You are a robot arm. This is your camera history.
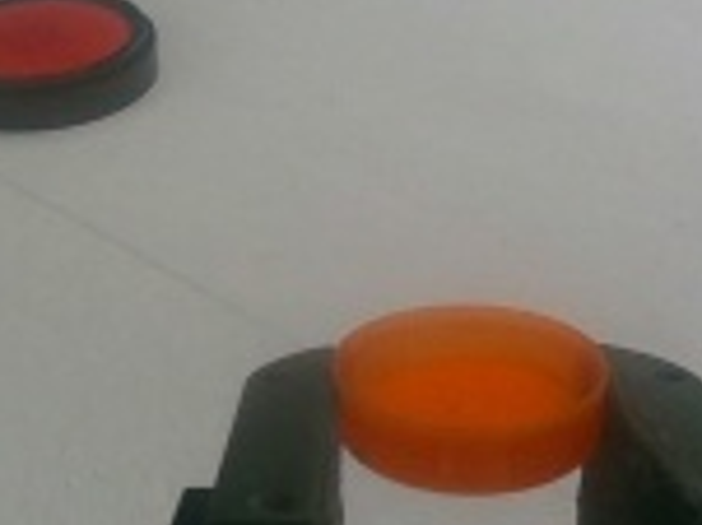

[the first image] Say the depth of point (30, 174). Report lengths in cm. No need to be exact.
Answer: 27 centimeters
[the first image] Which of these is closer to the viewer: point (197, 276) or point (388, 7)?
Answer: Point (197, 276)
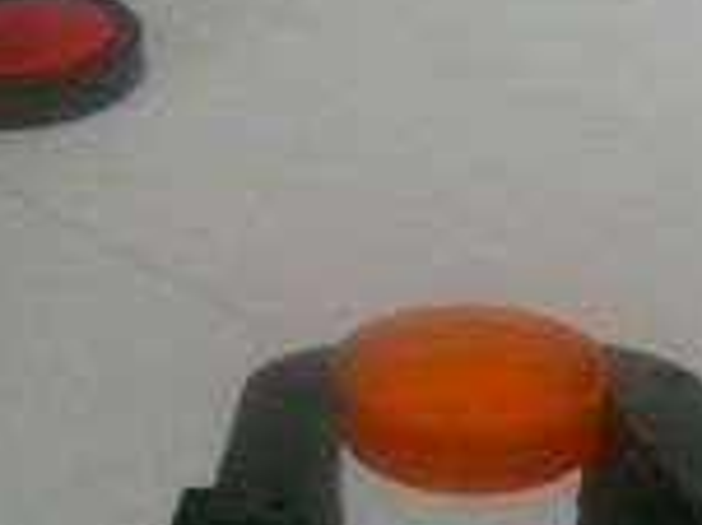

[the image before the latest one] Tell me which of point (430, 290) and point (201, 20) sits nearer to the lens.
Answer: Point (430, 290)
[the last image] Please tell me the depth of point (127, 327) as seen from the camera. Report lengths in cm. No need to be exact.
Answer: 22 centimeters
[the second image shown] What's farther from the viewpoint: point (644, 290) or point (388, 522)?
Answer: Point (644, 290)
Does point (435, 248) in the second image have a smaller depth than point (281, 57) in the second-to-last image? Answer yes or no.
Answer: Yes
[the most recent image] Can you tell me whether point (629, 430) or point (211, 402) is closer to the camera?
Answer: Point (629, 430)
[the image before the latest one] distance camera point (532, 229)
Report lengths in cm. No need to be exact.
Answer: 25 centimeters
